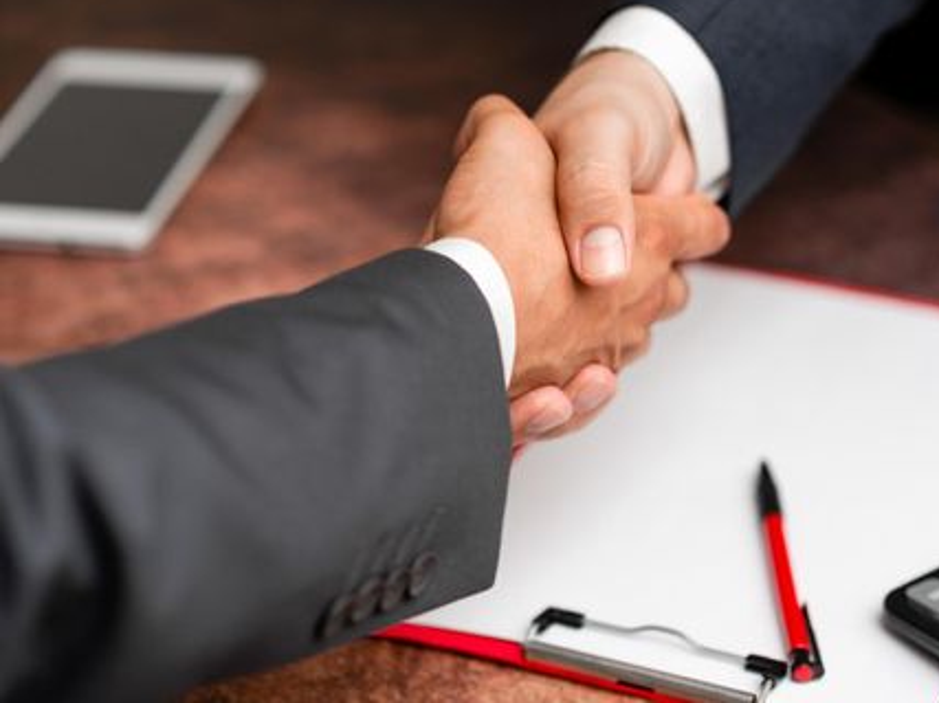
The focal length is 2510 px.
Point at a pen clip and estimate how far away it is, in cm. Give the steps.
Pixel: (808, 655)
Edge pixels: (803, 682), (808, 607)
Apparent size = √((808 − 803)² + (682 − 607)²) = 75 px
Real size ≈ 2.9 cm
Depth = focal length × real size ÷ apparent size = 2510 × 2.9 ÷ 75 = 97.1 cm
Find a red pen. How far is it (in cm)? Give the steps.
Pixel: (788, 587)
Edge pixels: (761, 464), (810, 679)
Apparent size = √((810 − 761)² + (679 − 464)²) = 221 px
Real size ≈ 8.8 cm
Depth = focal length × real size ÷ apparent size = 2510 × 8.8 ÷ 221 = 99.9 cm
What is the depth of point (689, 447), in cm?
111.9
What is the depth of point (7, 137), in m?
1.448
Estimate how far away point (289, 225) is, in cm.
136.1
